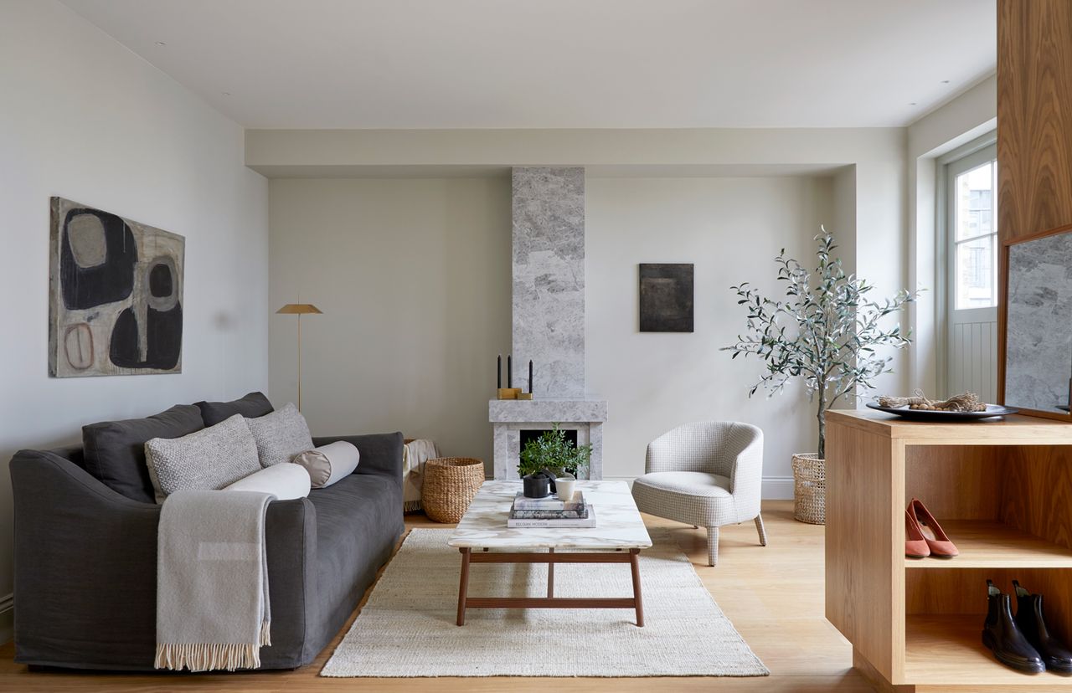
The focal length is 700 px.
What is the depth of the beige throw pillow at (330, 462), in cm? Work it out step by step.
Opposite edges: (292, 461), (359, 454)
True size ≈ 35.1 cm
Size in the image = sqrt((359 - 292)^2 + (461 - 454)^2) = 67 px
Depth = focal length * true size / size in the image = 700 * 35.1 / 67 = 366.7 cm
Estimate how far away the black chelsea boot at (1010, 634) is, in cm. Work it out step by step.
Opposite edges: (987, 580), (1036, 674)
True size ≈ 32.9 cm
Size in the image = sqrt((1036 - 987)^2 + (674 - 580)^2) = 106 px
Depth = focal length * true size / size in the image = 700 * 32.9 / 106 = 217.3 cm
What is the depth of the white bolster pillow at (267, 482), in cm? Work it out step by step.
Opposite edges: (224, 488), (311, 487)
True size ≈ 36.8 cm
Size in the image = sqrt((311 - 224)^2 + (488 - 487)^2) = 87 px
Depth = focal length * true size / size in the image = 700 * 36.8 / 87 = 296.1 cm
